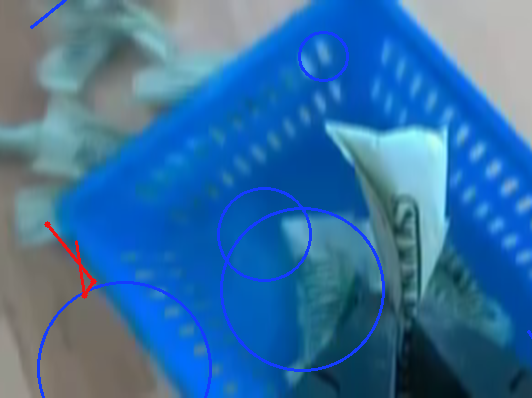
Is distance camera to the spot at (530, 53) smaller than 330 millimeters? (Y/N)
Y
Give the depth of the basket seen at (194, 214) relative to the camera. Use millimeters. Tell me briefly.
Approximately 209 millimeters.
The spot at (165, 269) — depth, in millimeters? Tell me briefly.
Roughly 201 millimeters from the viewpoint.
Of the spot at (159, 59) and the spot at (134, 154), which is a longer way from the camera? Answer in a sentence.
The spot at (159, 59) is the more distant one.
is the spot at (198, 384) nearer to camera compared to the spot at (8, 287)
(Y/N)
Y
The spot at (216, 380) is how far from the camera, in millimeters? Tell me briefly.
168 millimeters.
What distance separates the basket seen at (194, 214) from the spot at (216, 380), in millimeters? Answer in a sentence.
The distance is about 62 millimeters.
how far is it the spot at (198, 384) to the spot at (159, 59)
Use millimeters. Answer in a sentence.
The distance is about 126 millimeters.
